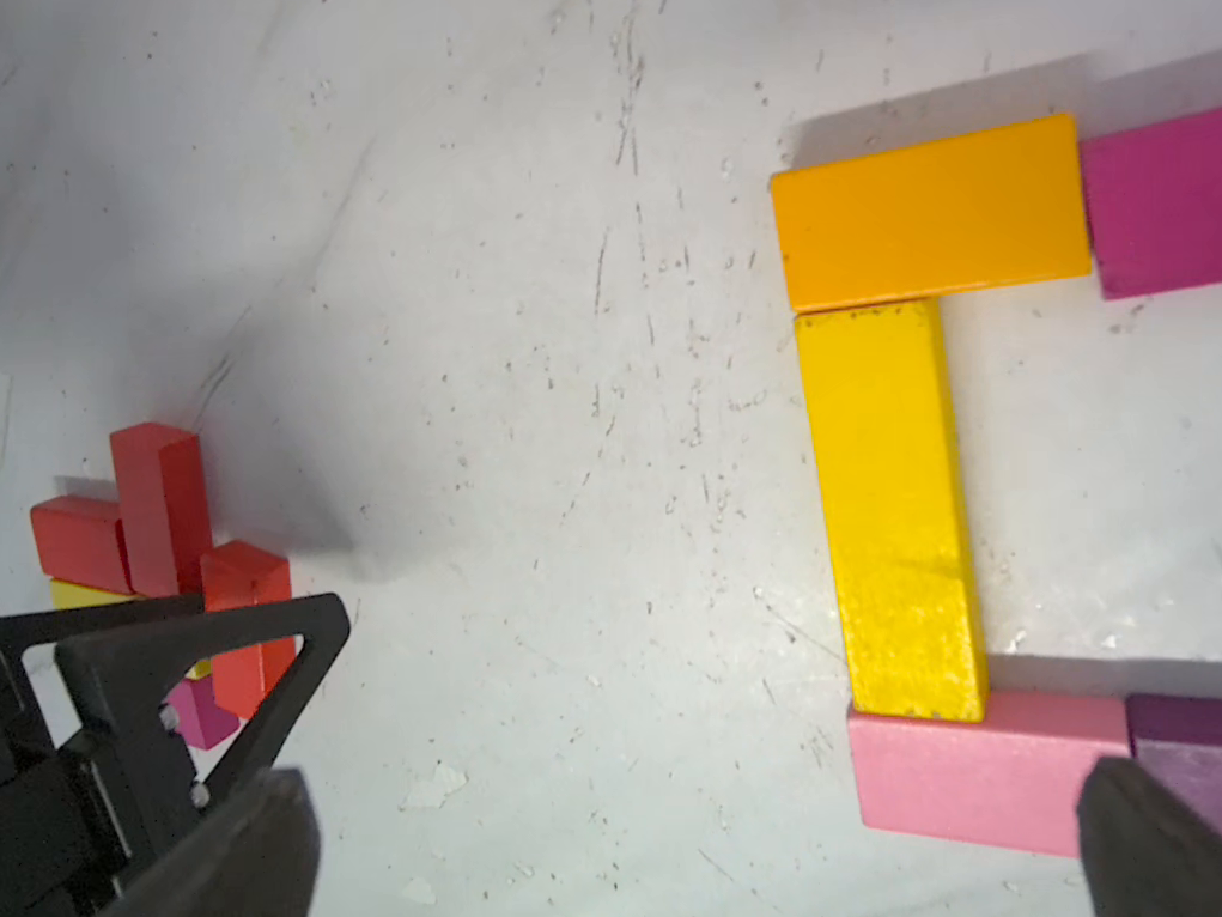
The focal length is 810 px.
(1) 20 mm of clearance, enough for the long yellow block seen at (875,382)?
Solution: No
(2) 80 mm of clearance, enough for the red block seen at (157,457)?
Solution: Yes
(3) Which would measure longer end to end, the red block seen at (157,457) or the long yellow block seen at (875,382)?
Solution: long yellow block
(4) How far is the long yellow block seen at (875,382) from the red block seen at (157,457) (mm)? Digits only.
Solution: 261
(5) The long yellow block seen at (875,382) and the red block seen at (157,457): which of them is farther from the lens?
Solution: red block
